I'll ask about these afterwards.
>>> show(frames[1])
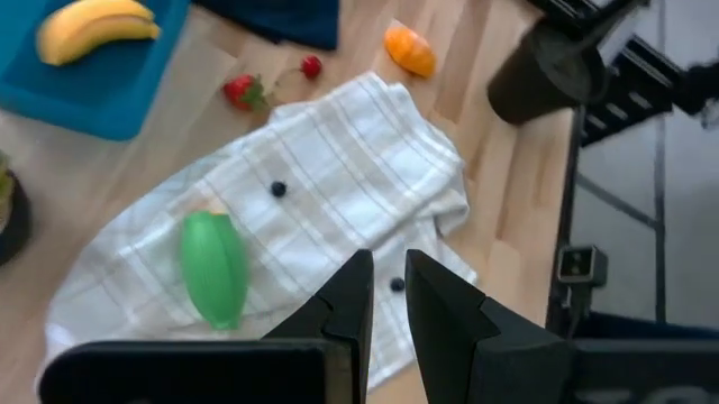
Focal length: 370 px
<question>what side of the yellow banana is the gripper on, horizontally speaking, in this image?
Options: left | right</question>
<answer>right</answer>
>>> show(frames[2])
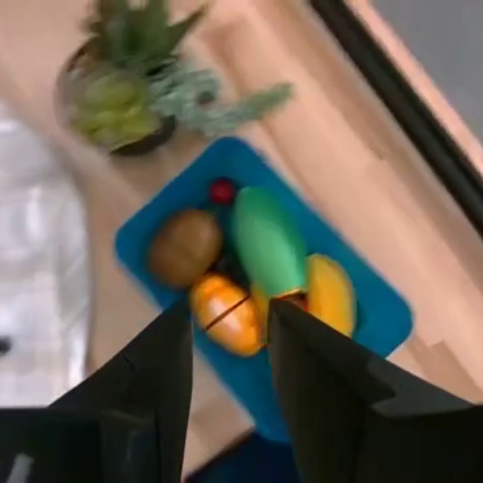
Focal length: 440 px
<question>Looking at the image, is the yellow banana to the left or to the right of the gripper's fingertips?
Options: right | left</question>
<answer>right</answer>
